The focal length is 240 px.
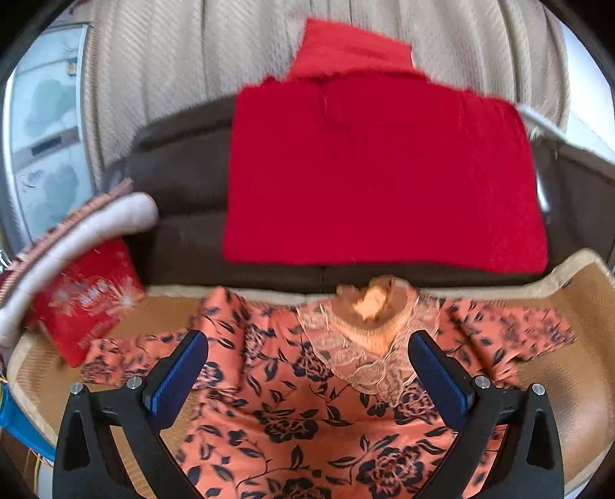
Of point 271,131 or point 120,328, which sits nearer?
point 120,328

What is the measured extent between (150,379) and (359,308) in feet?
1.226

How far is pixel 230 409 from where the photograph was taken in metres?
0.246

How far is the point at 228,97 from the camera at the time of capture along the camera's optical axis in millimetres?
554

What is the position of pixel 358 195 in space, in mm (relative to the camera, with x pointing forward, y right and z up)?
(482, 111, 145)

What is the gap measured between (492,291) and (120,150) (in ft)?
4.806

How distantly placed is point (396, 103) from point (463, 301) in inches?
19.09

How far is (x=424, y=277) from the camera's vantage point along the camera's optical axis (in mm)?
469

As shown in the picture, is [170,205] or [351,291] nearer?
[351,291]

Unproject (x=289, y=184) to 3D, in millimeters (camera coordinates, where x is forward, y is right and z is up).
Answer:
(501, -38, 173)

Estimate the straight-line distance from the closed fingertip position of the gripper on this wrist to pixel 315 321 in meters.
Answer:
0.265

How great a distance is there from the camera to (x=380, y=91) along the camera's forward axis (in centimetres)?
47.2

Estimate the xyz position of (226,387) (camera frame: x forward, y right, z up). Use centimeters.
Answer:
(26.6, -10.4, -16.2)

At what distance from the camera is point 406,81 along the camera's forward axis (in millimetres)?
460

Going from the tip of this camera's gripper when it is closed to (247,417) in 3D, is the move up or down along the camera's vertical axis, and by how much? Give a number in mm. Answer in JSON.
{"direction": "down", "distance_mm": 157}

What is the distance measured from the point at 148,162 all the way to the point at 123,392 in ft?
2.595

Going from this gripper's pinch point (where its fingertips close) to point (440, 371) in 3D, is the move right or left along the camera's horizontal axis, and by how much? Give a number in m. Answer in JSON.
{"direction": "right", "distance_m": 0.053}

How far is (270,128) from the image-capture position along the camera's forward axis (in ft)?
1.674

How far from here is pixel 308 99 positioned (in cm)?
50.5

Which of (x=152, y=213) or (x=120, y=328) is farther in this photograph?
(x=152, y=213)

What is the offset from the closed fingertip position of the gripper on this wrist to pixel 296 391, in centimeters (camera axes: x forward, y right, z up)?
(15.2, -1.3, -13.6)

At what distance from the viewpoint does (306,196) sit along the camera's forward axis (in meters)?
0.496

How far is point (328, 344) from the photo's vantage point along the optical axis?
348 mm

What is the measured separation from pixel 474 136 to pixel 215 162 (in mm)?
687

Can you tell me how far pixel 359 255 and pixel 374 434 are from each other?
348 mm
